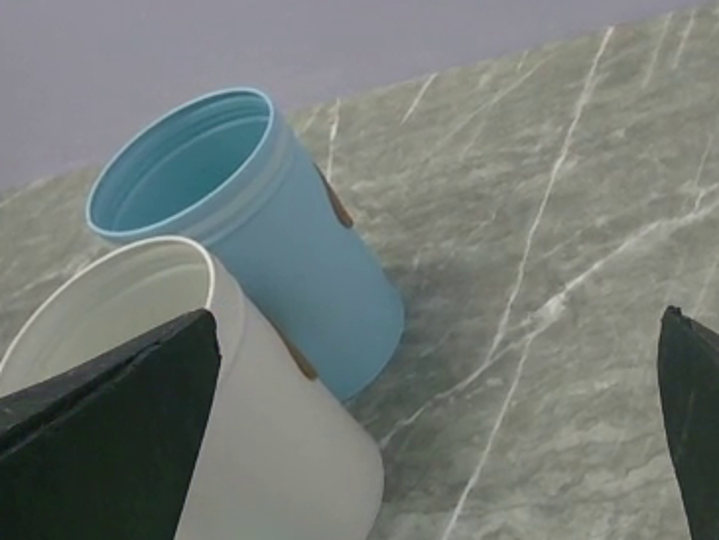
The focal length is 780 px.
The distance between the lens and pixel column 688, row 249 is 40.8 cm.
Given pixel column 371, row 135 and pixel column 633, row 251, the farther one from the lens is pixel column 371, row 135.
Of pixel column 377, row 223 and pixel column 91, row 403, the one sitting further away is pixel column 377, row 223.
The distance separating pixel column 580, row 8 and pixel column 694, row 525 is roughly 52.9 cm.
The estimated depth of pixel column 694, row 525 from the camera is 12.1 cm.
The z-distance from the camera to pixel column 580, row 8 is 57.6 cm.
